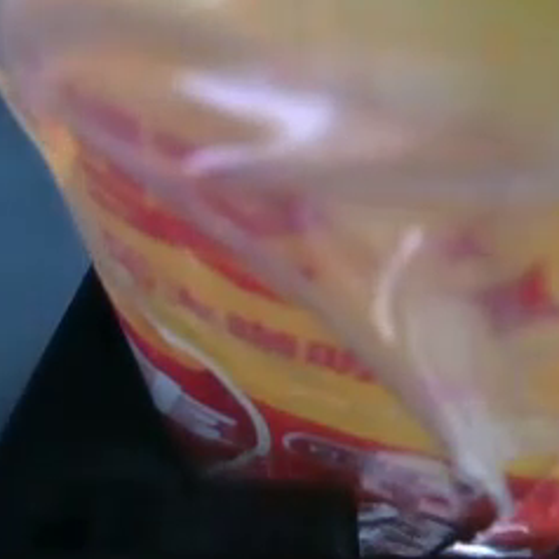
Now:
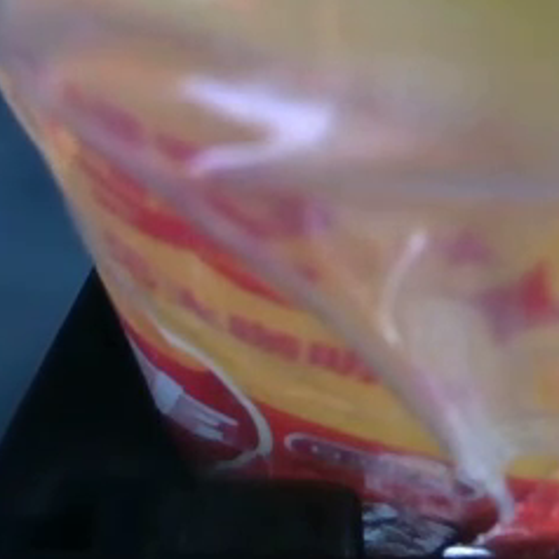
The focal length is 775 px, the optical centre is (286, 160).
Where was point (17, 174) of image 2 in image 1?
[7, 174]
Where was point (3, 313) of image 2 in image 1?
out of view
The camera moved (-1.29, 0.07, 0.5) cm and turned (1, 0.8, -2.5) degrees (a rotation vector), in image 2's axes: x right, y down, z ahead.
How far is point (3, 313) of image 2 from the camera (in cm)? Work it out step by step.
Same point in image 1: out of view, so can't triangulate
Depth by eye ≈ 35.4 cm
